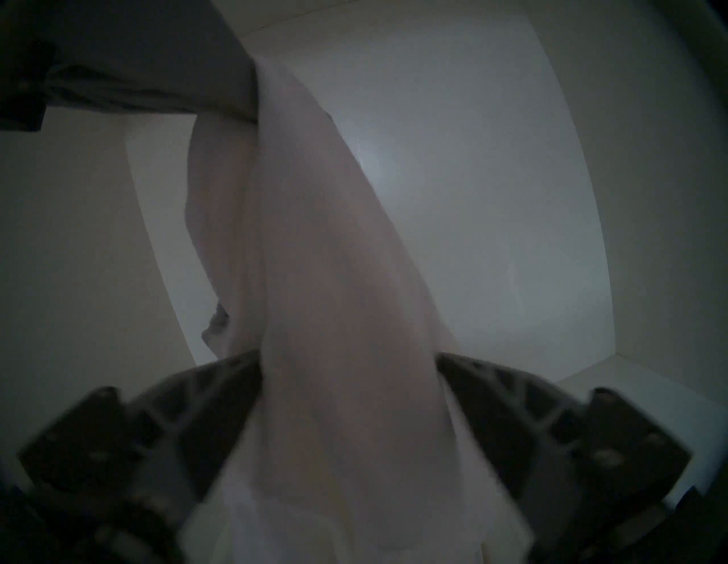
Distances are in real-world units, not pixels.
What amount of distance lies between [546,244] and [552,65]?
0.41 meters

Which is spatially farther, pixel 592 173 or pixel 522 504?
pixel 592 173

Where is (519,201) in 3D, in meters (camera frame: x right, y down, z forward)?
(0.333, -0.161, 0.548)

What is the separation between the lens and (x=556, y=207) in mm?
551

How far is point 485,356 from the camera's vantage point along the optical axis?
58.9cm

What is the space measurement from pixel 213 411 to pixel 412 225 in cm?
51.8

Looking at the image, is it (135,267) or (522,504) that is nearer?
(522,504)

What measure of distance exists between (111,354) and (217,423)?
0.47 meters

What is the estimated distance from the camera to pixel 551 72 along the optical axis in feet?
1.68

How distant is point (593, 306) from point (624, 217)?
0.22 m

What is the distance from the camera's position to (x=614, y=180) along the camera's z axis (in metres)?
0.48

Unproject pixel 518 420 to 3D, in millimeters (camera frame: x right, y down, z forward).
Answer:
(42, 37, 67)

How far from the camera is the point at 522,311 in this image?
0.58 meters

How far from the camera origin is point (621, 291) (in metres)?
0.54

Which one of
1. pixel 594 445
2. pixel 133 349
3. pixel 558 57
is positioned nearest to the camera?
pixel 594 445

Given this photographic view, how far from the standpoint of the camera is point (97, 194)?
415 mm

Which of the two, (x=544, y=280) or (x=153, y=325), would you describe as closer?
(x=153, y=325)

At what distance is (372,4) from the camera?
1.599 feet

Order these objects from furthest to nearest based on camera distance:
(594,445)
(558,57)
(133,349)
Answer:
(558,57), (133,349), (594,445)

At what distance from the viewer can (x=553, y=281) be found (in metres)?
0.57

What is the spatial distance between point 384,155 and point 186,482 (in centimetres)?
56.4

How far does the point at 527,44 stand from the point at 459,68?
19.4 cm

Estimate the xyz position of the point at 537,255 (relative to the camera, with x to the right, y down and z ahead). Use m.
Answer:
(0.382, -0.050, 0.563)
